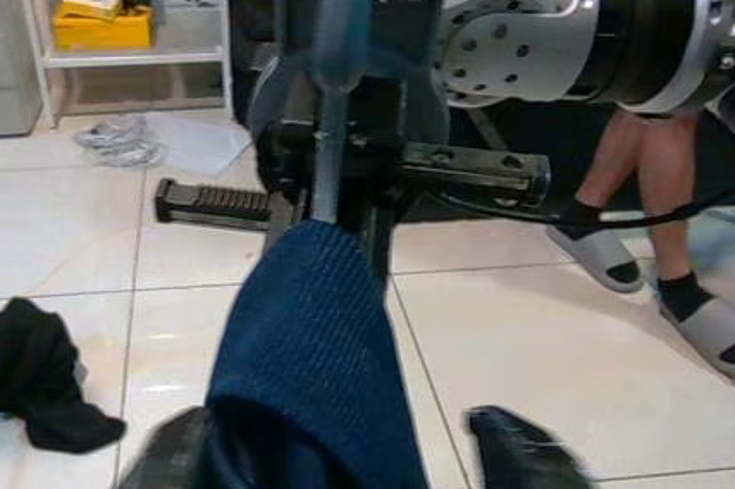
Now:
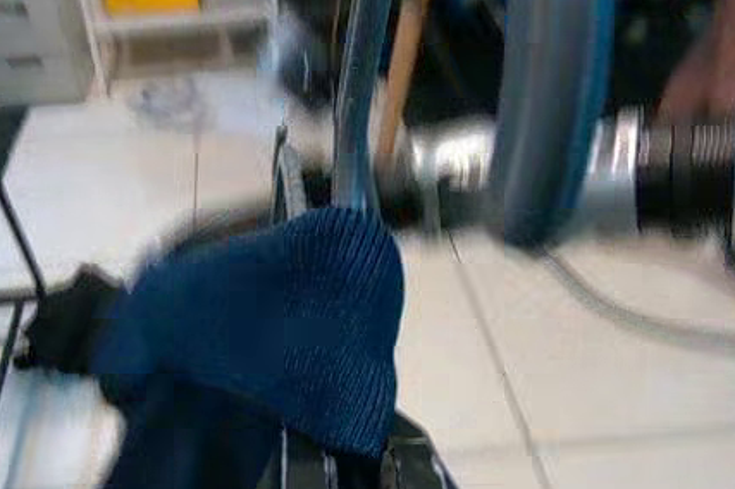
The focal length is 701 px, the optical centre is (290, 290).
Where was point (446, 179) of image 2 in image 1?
moved
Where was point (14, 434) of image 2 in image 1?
out of view
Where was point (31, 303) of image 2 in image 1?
out of view
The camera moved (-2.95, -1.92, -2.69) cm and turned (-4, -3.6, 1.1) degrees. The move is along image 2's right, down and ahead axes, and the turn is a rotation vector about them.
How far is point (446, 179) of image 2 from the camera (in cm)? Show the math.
Same point in image 1: it moved, so can't triangulate
Depth by eye ≈ 32.8 cm
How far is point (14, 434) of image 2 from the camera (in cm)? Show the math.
Same point in image 1: out of view, so can't triangulate
Depth by eye ≈ 117.9 cm
